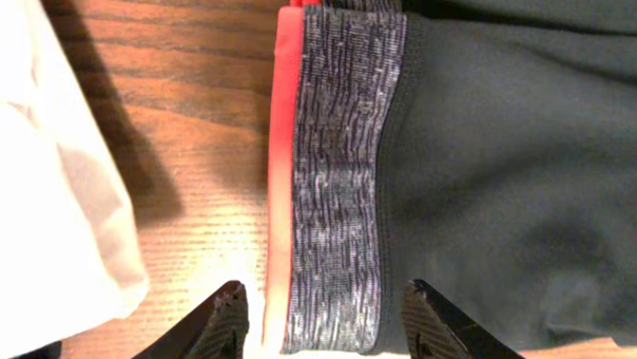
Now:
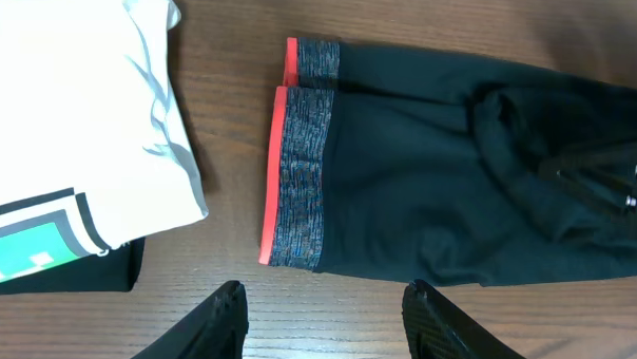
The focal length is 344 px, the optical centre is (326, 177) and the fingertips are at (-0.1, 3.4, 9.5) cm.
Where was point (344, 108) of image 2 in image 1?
[424, 52]
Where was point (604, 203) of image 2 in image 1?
out of view
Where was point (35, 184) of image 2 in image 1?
out of view
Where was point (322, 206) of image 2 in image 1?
[378, 260]
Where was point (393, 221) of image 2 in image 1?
[500, 263]
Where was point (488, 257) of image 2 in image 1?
out of view
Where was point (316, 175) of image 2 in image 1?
[366, 195]
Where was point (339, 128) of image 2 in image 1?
[411, 91]
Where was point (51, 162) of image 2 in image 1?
out of view
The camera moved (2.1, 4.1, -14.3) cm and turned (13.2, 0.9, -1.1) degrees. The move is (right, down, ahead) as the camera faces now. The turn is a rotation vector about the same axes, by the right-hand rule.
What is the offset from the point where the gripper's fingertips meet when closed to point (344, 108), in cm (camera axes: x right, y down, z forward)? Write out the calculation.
In image 1: (424, 52)
Lens distortion: small
Corrected for the turn = (424, 52) rotated by (-13.2, -0.9, 1.1) degrees = (415, 138)
Parallax in x = 415 - 344 = 71 px
Pixels from centre = 415 - 326 = 89 px
Depth = (focal length * move right - pixels from centre * move ahead) / parallax = (344 * 2.1 - 89 * (-14.3)) / 71 = (722.4 - (-1272.7)) / 71 = 1995.1 / 71 = 28.1 cm
Right of the camera = (x - centre x) * depth / focal length = (344 - 326) * 28.1 / 344 = 1.5 cm
Down from the camera = (y - centre y) * depth / focal length = (108 - 177) * 28.1 / 344 = -5.6 cm
Offset = (right, down, depth) - fingertips = (1.5, -5.6, 28.1) - (-0.1, 3.4, 9.5) = (1.6, -9.0, 18.6) cm
Between the fingers? no
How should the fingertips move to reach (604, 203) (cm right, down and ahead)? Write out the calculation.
In image 1: out of view, so can't triangulate
Depth ~ 23.4 cm
Right of the camera ~ 19.2 cm
Down from the camera ~ 1.8 cm
Offset = (right, down, depth) - fingertips = (19.2, 1.8, 23.4) - (-0.1, 3.4, 9.5) = (19.3, -1.6, 13.9) cm
Between the fingers? no
